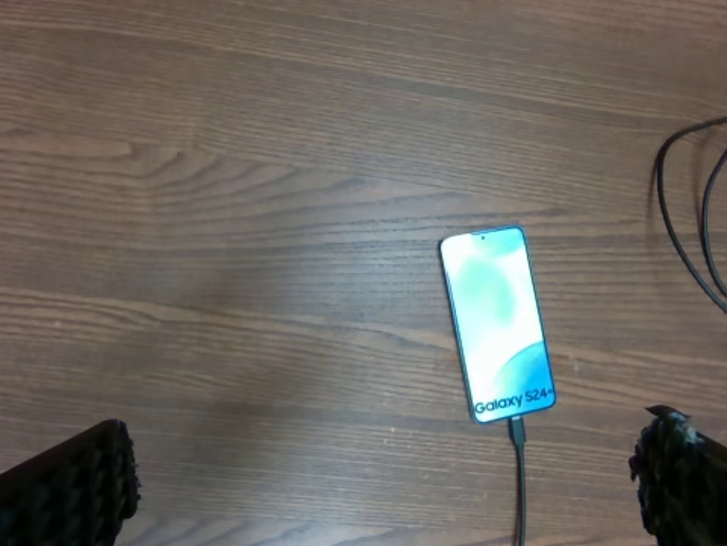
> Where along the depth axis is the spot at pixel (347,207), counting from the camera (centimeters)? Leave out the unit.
40.9
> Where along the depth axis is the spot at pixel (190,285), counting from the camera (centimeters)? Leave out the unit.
38.9
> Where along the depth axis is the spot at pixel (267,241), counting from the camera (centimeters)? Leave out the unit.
39.9
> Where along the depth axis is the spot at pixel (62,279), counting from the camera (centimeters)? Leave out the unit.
37.7
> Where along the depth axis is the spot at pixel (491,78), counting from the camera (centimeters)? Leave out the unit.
43.2
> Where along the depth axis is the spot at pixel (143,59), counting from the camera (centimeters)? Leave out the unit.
39.4
